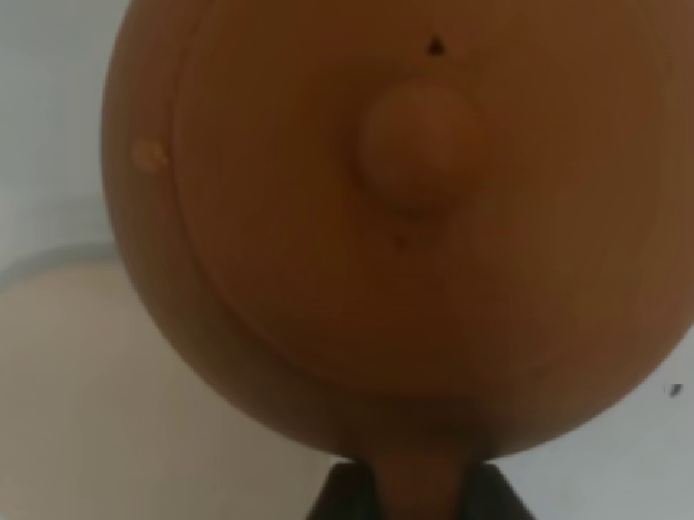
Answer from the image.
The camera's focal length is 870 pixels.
For this photo, is the point at (585, 519) or the point at (13, 62) closer to the camera?
the point at (13, 62)
For this photo, is the point at (49, 76) or the point at (545, 460) closer to the camera?
the point at (49, 76)
how far the point at (49, 76) from the point at (13, 62)
about 0.009 m
Tell me the distance between the camera and the point at (33, 134).
about 0.229 m
